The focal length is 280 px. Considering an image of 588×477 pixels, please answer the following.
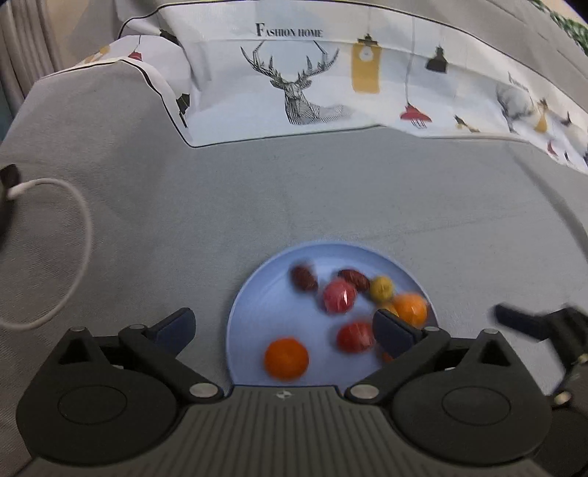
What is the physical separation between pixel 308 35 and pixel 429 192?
0.361m

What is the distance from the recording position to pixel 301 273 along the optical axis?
261 millimetres

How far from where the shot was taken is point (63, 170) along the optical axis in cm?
15.5

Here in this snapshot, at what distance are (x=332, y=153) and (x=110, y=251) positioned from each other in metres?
0.327

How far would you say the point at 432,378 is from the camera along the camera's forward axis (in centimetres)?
6.0

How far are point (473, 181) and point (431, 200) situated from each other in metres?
0.131

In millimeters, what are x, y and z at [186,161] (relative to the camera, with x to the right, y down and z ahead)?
(-140, -116, 352)

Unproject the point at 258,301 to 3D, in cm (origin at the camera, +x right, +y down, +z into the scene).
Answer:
(-2.5, 5.2, 24.3)

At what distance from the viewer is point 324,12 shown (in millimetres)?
368

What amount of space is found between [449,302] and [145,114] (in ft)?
1.364

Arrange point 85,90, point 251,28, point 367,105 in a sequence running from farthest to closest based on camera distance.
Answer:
point 367,105
point 251,28
point 85,90

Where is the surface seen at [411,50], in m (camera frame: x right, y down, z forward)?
(0.256, -0.399, 0.410)

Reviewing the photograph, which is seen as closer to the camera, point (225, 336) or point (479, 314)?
point (225, 336)

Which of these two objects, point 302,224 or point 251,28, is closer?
point 302,224

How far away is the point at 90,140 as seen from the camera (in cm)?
18.7

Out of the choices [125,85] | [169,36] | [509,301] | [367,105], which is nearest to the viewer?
[125,85]

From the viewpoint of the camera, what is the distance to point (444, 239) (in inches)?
12.38

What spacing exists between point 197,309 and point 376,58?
544 mm

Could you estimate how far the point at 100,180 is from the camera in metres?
0.189

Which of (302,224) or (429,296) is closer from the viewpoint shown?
(429,296)

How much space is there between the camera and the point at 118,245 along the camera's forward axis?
198 millimetres

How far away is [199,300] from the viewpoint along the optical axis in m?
0.239

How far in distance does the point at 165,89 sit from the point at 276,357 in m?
0.365
